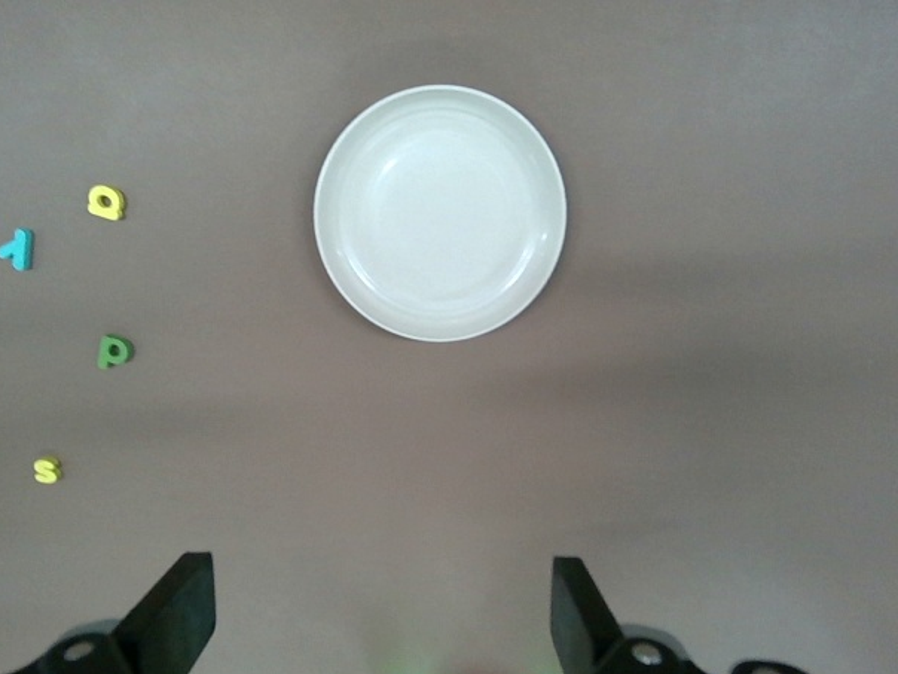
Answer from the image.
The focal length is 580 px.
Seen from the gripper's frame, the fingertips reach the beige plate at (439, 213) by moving 2.5 cm right, 14.2 cm up and 32.5 cm forward.
